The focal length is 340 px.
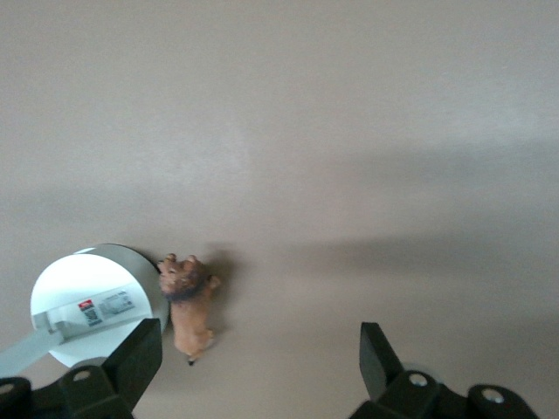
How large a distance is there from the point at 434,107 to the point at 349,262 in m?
0.153

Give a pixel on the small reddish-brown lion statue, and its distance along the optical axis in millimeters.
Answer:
(190, 304), 268 millimeters

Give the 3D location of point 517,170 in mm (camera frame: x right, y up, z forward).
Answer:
(202, 37, 288)

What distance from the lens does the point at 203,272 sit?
11.27 inches

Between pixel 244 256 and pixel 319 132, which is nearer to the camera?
pixel 319 132

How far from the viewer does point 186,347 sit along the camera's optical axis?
0.287 metres

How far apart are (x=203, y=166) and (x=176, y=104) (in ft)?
0.197

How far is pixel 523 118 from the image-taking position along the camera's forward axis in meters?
0.282

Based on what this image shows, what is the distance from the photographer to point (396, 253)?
0.308 m

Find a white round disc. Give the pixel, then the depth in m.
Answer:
(87, 296), 0.309 m

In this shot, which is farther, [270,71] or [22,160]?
[22,160]

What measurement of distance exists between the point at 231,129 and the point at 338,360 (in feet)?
0.793

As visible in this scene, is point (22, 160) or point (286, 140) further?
point (22, 160)

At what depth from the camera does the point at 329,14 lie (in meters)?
0.282

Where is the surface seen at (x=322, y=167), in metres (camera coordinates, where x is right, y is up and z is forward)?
(0.036, 0.041, 0.302)

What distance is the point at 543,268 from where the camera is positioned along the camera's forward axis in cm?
29.9

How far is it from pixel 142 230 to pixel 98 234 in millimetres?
46

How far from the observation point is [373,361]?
126 millimetres

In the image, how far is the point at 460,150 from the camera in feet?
0.951
